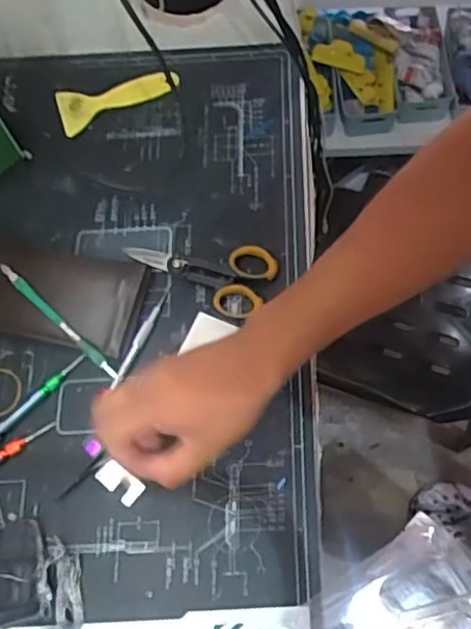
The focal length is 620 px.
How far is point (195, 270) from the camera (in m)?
0.553
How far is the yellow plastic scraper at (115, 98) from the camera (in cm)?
63.7
